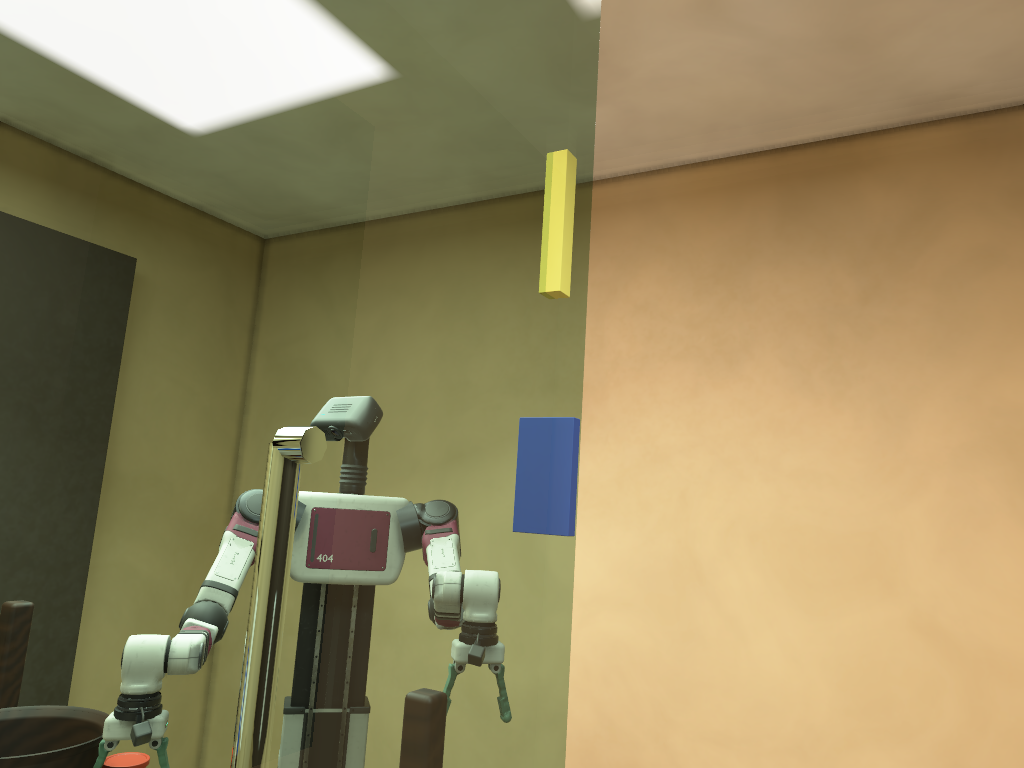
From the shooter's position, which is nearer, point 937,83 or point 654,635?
point 937,83

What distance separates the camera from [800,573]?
2145mm

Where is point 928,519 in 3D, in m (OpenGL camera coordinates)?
(1.147, -0.373, -2.011)

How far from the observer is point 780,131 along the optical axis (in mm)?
2301

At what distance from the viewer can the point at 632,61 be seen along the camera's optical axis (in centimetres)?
199.4

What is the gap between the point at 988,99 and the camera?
206.3cm

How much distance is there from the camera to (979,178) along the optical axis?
6.882 feet

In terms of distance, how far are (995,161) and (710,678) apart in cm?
172.1

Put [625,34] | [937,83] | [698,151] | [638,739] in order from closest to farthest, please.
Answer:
1. [625,34]
2. [937,83]
3. [638,739]
4. [698,151]

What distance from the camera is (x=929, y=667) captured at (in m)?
1.951

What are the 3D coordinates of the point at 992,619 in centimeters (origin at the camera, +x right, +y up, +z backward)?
(125.2, -61.4, -190.2)

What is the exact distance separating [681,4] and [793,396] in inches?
45.72

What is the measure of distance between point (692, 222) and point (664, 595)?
4.093ft

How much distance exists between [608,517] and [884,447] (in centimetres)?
87.2

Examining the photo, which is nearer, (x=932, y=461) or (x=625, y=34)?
(x=625, y=34)

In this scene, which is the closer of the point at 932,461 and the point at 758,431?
the point at 932,461

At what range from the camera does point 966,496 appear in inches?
77.86

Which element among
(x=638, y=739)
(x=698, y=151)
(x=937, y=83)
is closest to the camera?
(x=937, y=83)

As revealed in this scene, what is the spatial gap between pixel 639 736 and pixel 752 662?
1.434 feet

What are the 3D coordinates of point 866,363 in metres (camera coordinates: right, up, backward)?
(1.048, 0.061, -2.158)

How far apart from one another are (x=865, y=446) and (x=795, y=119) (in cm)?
100.7

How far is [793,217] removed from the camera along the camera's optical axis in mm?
2338

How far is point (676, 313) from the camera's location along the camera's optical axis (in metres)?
2.474
